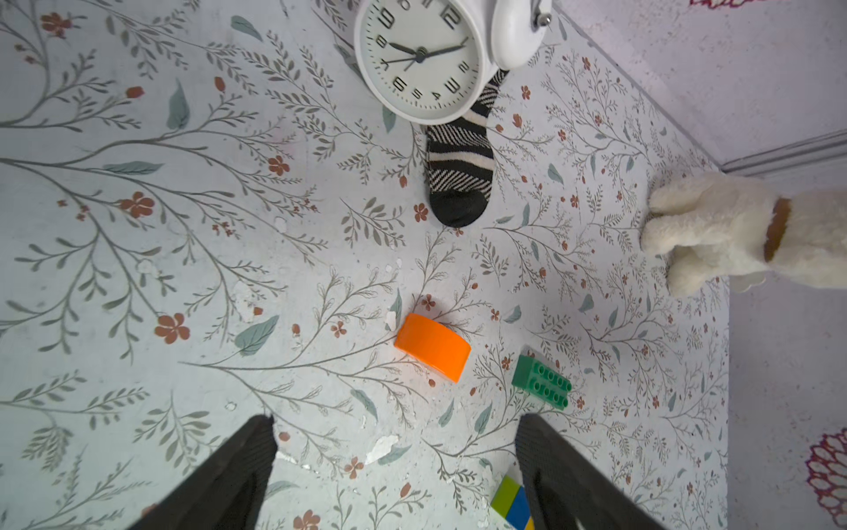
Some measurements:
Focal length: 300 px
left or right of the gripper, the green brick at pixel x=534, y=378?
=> Right
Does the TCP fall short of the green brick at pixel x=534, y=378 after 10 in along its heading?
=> No
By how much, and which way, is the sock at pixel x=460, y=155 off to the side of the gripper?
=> 2.2 in right
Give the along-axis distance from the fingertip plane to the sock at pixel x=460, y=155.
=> 9.3 in
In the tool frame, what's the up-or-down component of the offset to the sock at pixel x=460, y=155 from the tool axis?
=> 1.8 in up
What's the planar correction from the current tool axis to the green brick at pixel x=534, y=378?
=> 5.2 in right, then 5.7 in down
